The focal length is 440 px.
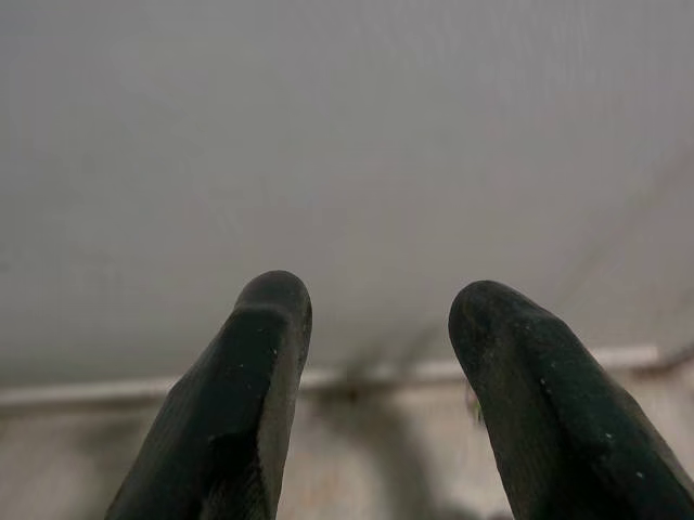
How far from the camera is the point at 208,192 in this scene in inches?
11.35

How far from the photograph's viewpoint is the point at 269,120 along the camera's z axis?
24.4 cm

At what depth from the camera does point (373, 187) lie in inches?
11.84

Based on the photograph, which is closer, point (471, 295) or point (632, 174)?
point (471, 295)

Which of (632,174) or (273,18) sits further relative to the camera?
(632,174)

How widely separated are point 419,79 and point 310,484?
0.603 m

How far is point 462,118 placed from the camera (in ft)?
0.842

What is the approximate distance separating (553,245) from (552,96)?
16.9 cm

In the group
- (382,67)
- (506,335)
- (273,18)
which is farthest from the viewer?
(382,67)

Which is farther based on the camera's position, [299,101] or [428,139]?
[428,139]

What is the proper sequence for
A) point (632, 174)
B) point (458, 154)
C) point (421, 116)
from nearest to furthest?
point (421, 116)
point (458, 154)
point (632, 174)

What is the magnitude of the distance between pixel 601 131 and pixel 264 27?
213 mm

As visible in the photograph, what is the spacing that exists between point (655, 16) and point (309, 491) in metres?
0.661

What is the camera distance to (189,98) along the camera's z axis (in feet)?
0.740

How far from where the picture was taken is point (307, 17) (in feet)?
0.648

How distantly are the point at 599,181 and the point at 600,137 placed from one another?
48mm

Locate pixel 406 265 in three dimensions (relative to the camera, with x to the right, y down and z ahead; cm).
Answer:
(4.9, 0.5, 39.1)

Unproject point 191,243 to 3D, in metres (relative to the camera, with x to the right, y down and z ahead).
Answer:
(-0.121, -0.013, 0.334)

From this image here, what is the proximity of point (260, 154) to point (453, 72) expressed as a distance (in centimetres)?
11.9

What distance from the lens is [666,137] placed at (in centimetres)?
28.5

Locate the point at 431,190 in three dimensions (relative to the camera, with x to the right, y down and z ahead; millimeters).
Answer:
(56, -49, 307)

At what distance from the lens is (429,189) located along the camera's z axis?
1.008ft

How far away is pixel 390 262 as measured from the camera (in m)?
0.384
